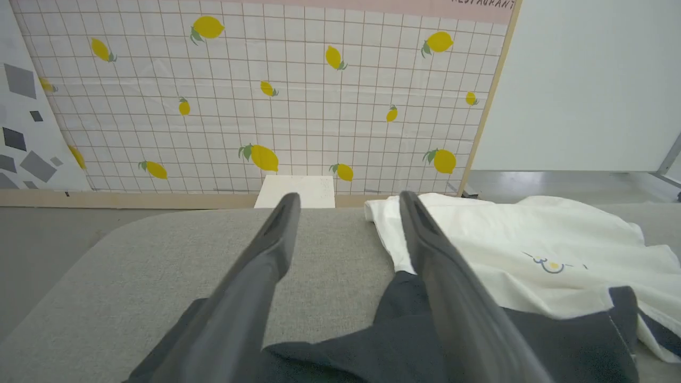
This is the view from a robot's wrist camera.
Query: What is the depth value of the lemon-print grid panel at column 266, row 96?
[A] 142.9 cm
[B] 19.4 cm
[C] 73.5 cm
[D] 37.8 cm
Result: [C]
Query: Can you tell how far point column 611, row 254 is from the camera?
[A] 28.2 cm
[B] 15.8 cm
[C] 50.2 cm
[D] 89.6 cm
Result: [A]
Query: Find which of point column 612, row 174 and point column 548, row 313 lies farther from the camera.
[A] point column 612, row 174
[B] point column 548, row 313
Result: [A]
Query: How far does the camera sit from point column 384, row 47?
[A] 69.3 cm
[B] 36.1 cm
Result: [A]
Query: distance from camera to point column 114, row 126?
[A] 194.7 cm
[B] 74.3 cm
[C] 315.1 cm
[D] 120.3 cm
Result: [B]
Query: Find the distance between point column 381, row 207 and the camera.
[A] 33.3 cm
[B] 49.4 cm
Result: [A]
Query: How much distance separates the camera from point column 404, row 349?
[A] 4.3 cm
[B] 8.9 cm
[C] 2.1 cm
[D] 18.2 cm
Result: [D]
